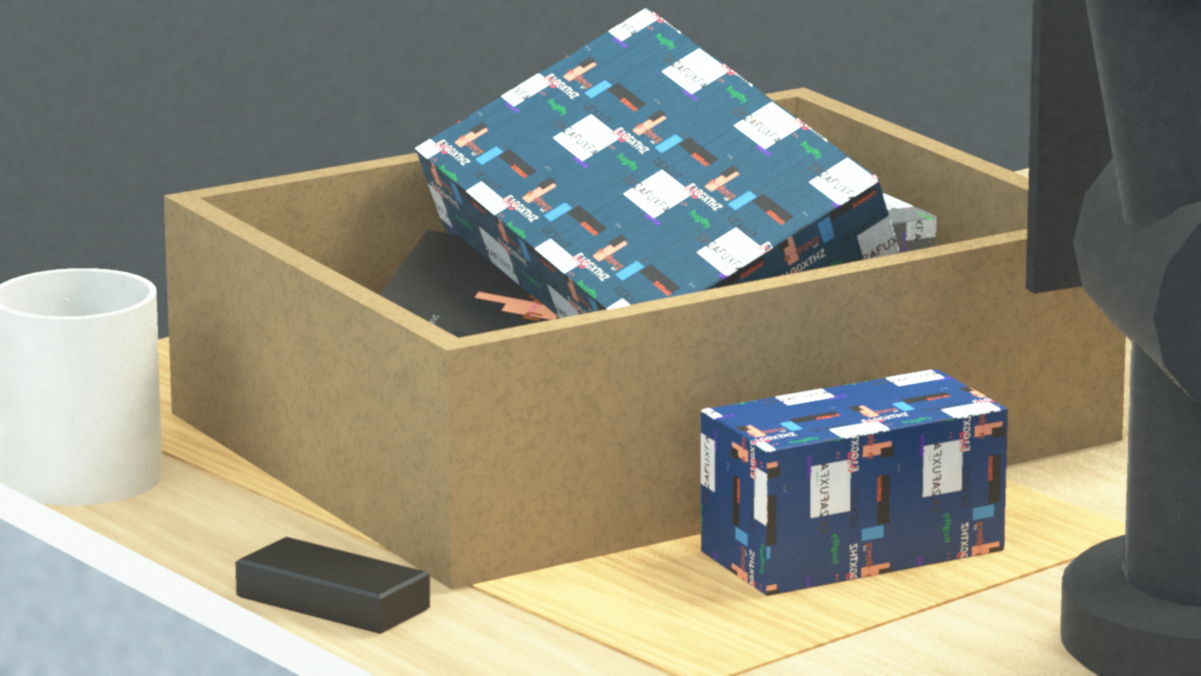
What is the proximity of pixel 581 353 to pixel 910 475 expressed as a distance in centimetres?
16.8

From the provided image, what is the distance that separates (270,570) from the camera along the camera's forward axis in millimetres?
2198

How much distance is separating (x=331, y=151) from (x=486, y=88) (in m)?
0.376

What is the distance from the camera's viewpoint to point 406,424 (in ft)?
7.318

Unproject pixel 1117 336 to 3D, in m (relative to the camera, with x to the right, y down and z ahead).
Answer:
(0.266, -0.001, 2.395)

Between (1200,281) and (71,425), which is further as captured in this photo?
(71,425)

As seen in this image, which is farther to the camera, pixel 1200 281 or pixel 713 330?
pixel 713 330

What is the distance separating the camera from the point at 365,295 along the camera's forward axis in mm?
2263

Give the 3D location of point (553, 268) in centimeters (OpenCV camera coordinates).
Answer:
(-2.4, -3.5, 235.3)

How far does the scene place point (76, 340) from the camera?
230.9 cm

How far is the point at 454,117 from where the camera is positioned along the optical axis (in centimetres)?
643.7

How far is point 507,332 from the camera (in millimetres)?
2207

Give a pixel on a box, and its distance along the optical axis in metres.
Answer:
[853, 481], 2.212 metres

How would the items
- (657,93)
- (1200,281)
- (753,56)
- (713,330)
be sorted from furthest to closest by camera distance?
(753,56), (657,93), (713,330), (1200,281)

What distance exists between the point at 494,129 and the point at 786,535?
348mm

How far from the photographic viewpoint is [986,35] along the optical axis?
22.482ft

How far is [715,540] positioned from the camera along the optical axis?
2248mm

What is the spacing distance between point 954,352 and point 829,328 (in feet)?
0.263
